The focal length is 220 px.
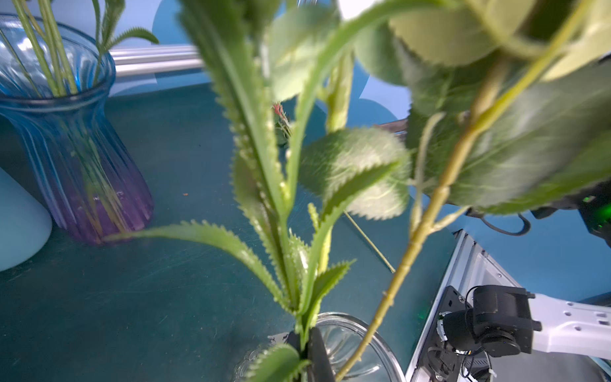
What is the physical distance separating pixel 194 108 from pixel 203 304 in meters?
0.382

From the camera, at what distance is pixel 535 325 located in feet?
1.013

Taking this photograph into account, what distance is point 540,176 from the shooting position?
0.242 feet

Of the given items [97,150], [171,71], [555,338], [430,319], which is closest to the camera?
[97,150]

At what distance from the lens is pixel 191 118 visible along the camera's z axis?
0.472m

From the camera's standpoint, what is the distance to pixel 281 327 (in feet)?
1.053

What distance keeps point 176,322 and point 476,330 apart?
1.486 ft

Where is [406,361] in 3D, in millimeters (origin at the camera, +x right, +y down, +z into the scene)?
(171, 271, 364)

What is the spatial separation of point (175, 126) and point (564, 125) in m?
0.515

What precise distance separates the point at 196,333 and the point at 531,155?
35.1cm

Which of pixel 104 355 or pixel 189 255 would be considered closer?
pixel 104 355

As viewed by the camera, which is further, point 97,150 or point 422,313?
point 422,313

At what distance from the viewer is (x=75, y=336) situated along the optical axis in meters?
0.237

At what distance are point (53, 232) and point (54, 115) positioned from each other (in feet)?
0.683

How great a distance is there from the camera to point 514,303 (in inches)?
13.27

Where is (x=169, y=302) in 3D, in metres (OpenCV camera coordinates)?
(-0.182, 0.140, 0.287)

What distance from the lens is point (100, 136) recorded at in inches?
8.22

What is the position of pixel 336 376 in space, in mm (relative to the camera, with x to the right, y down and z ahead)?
(22, 126, 155)

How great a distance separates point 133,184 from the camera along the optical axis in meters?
0.262

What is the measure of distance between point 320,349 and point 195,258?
1.009ft

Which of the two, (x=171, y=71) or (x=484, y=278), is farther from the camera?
(x=484, y=278)

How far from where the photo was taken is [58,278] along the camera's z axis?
0.848 feet

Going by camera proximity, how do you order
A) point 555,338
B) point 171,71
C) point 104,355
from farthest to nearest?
point 171,71 → point 555,338 → point 104,355
